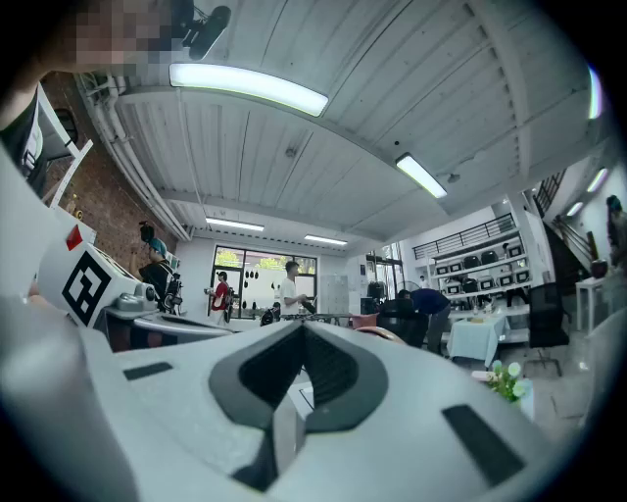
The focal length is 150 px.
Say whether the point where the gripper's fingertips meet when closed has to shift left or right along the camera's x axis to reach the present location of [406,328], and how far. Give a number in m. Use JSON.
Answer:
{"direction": "right", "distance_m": 0.851}

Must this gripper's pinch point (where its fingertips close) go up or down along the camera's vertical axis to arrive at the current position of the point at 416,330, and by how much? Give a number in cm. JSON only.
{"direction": "down", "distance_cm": 60.5}

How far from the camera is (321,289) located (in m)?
4.80

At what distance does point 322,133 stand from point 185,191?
103.33 inches

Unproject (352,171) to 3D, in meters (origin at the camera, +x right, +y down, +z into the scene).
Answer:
(0.651, -1.119, 1.908)

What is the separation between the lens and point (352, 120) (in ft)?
4.00

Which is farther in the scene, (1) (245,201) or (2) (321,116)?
(1) (245,201)

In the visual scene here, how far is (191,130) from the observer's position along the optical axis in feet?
3.89

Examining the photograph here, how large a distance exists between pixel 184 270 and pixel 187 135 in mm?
3534

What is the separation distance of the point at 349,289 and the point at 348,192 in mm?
3771

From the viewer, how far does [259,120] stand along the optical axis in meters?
1.22

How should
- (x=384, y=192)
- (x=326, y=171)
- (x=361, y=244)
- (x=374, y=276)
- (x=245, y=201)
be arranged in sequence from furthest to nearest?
(x=374, y=276)
(x=361, y=244)
(x=245, y=201)
(x=384, y=192)
(x=326, y=171)

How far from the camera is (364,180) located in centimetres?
206.5

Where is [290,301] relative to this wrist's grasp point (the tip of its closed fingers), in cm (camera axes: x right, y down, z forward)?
(-22.1, 68.7, 193.0)

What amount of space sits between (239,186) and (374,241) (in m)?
3.94

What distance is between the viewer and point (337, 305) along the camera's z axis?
4838mm

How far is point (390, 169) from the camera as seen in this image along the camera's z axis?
1560 millimetres

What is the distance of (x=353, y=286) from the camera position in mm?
5219

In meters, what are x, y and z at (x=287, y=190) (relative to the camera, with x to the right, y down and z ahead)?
(-0.318, -0.994, 2.377)

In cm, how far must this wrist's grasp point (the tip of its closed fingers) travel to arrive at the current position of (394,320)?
146.0

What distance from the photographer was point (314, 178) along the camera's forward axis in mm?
2104

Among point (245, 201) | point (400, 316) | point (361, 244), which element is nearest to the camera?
point (400, 316)

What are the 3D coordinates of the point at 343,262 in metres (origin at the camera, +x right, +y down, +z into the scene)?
(1.388, 0.474, 5.441)

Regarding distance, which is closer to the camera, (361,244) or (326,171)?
(326,171)

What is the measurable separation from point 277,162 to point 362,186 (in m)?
1.37

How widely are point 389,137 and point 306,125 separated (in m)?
1.01

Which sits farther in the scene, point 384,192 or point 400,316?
point 384,192
